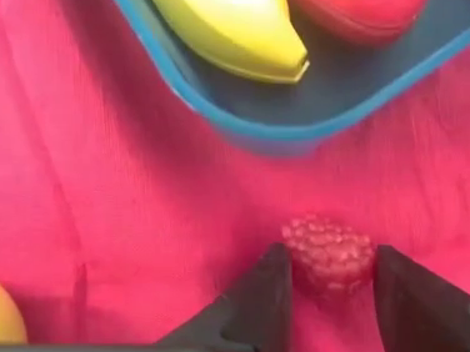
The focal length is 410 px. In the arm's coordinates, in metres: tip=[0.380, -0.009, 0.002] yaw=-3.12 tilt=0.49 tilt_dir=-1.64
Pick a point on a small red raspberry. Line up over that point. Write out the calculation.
Small red raspberry: at (328, 254)
Going straight down, the gripper lands at: (328, 274)
Error right in the picture ~ 0.000 m
Error up in the picture ~ 0.006 m
Picture right, in the arm's axes = (cos(yaw), sin(yaw)) = (cos(-3.12), sin(-3.12)) = (-1.000, -0.022)
Picture up, in the arm's axes = (-sin(yaw), cos(yaw)) = (0.022, -1.000)
Move = error right * picture right + error up * picture up = 0.000 * (-1.000, -0.022) + 0.006 * (0.022, -1.000) = (0.000, -0.006) m
New position = tip + move = (0.380, -0.009) + (0.000, -0.006) = (0.380, -0.015) m
Distance to move = sqrt(0.000**2 + (-0.006)**2) = 0.006 m
Lined up to begin with (within 0.02 m)? 0.006 < 0.02, so yes
